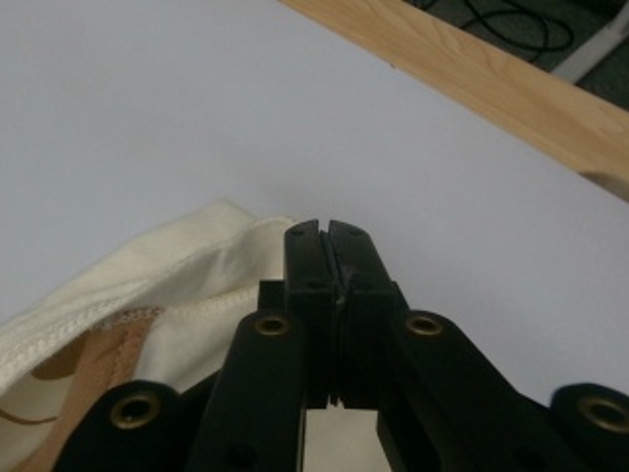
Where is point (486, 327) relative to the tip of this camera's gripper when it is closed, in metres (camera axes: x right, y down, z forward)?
(0.076, 0.034, 0.084)

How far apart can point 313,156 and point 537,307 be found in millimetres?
134

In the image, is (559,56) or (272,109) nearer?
(272,109)

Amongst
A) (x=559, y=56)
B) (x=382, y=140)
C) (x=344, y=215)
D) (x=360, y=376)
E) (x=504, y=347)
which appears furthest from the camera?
(x=559, y=56)

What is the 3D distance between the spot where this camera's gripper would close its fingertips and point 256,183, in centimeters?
12.6

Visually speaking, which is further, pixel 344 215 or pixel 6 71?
pixel 6 71

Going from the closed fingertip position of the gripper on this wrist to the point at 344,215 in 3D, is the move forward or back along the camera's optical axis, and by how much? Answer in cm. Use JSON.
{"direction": "forward", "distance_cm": 11.0}

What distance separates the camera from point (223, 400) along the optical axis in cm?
5.6

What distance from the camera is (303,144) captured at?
24.6cm

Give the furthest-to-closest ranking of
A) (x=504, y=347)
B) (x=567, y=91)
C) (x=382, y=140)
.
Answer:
(x=567, y=91), (x=382, y=140), (x=504, y=347)

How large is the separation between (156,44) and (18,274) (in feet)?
0.60

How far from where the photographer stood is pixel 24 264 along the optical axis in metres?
0.20

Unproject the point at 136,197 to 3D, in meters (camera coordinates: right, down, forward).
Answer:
(-0.095, -0.020, 0.221)

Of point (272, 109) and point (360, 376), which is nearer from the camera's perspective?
point (360, 376)

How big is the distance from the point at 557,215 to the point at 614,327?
61 mm

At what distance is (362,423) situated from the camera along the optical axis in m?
0.17

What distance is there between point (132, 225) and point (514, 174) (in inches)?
8.17

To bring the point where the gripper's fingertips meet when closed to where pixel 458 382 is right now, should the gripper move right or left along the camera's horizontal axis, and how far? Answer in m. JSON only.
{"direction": "right", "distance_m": 0.020}

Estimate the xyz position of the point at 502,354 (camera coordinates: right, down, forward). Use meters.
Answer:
(0.081, 0.051, 0.191)

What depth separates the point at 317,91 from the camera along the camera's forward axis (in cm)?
27.0

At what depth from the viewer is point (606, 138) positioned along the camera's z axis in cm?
29.5

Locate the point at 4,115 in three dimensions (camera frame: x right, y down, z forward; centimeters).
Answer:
(-19.1, -7.5, 24.8)

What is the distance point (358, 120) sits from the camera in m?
0.26

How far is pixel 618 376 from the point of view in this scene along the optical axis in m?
0.19

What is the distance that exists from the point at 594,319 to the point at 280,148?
17.5 centimetres

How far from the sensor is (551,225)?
229 mm

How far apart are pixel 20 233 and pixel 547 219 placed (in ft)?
0.89
